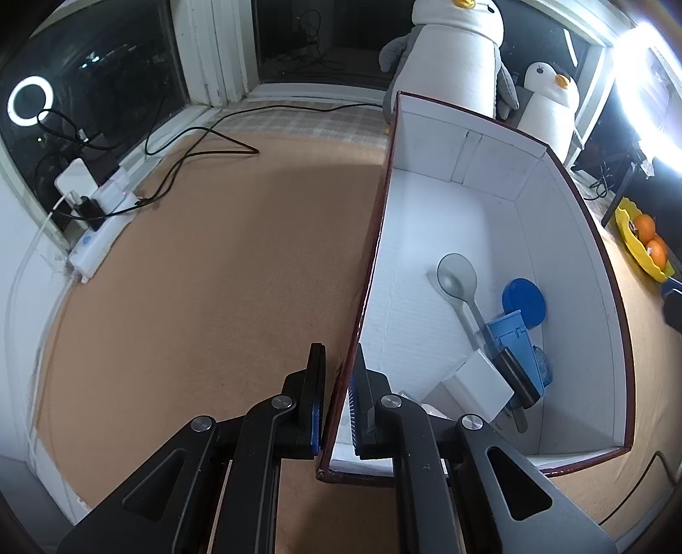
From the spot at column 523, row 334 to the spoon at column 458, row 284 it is 8 centimeters.
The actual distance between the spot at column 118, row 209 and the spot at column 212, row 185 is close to 13 centimeters.
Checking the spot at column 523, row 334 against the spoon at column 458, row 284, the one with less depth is the spot at column 523, row 334.
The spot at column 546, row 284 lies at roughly 20 centimeters from the camera.
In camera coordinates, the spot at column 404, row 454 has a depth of 6 centimeters.
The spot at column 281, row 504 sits 13 centimeters from the camera.
